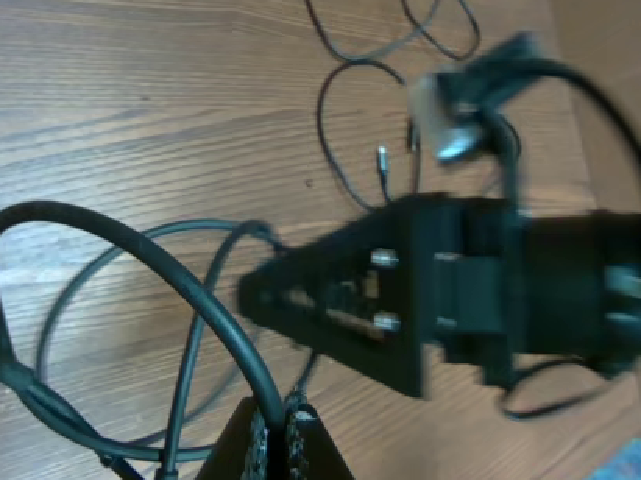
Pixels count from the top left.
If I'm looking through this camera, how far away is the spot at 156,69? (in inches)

17.4 inches

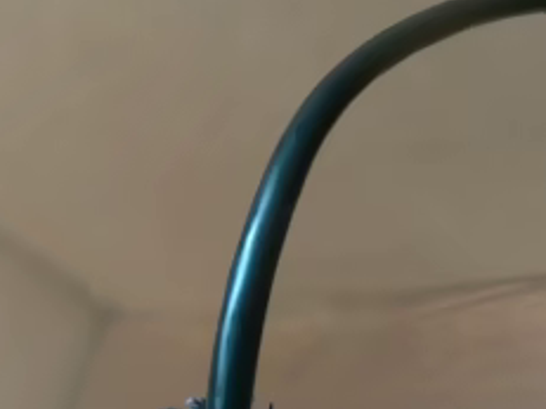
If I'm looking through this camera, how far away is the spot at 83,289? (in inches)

48.1 inches

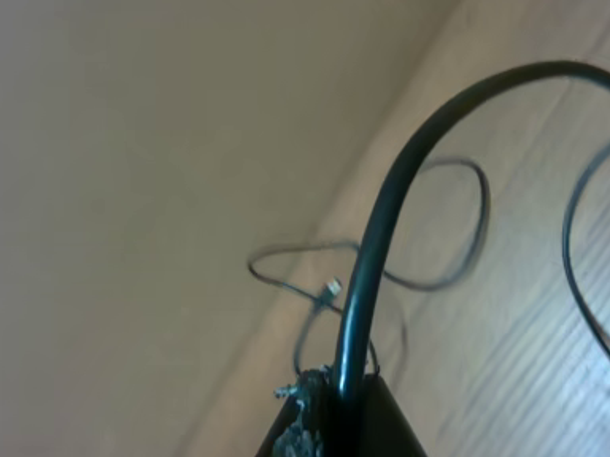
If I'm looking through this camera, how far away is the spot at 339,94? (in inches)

21.1 inches

